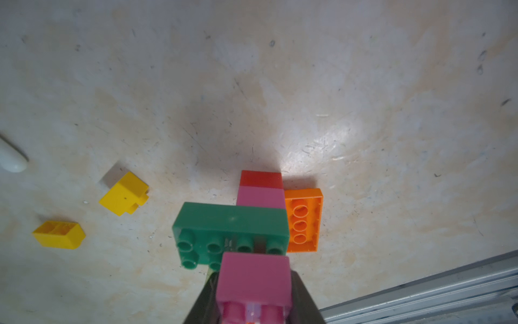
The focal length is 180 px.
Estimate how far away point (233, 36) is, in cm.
9.8
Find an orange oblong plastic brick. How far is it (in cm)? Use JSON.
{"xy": [304, 200], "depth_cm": 14.7}
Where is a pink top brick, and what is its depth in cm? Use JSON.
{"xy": [254, 281], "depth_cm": 7.2}
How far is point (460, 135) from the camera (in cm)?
12.2
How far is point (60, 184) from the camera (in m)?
0.159
